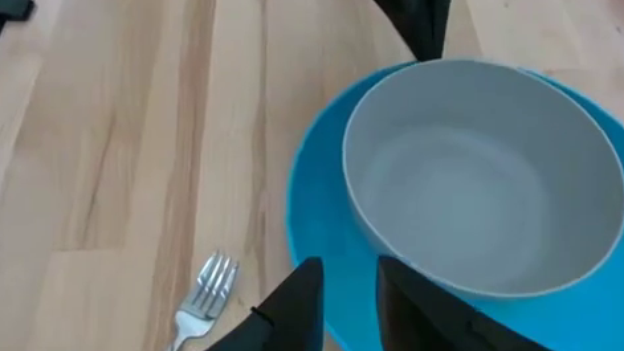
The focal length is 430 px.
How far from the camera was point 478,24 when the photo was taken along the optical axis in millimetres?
390

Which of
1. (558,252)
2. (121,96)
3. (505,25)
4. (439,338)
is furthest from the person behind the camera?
(505,25)

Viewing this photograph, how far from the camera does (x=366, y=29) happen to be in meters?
0.38

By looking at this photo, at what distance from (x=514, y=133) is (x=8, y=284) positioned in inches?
13.60

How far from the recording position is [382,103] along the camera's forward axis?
0.919ft

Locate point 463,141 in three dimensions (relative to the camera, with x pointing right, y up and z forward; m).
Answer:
(0.108, 0.024, 0.308)

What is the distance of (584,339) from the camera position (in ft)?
0.77

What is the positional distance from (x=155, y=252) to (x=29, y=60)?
8.43 inches

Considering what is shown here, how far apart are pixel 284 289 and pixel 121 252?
222mm

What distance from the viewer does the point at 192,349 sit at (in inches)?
9.29

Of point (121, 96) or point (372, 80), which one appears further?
point (121, 96)

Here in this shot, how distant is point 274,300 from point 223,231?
0.21 meters

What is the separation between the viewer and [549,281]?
244mm

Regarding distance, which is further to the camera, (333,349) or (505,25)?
(505,25)

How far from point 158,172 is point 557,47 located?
13.75 inches

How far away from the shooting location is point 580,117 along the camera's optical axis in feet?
0.89

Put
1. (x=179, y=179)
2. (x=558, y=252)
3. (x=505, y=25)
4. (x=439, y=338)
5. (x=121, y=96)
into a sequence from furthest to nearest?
(x=505, y=25) > (x=121, y=96) > (x=179, y=179) > (x=558, y=252) > (x=439, y=338)

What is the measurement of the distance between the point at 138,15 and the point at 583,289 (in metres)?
0.40

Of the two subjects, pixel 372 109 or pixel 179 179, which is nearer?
pixel 372 109

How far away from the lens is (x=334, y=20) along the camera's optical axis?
15.25 inches

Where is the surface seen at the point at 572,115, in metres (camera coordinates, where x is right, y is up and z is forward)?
(0.165, 0.038, 0.274)

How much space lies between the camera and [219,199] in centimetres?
29.3

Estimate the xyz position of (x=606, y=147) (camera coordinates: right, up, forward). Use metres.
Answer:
(0.179, 0.017, 0.262)
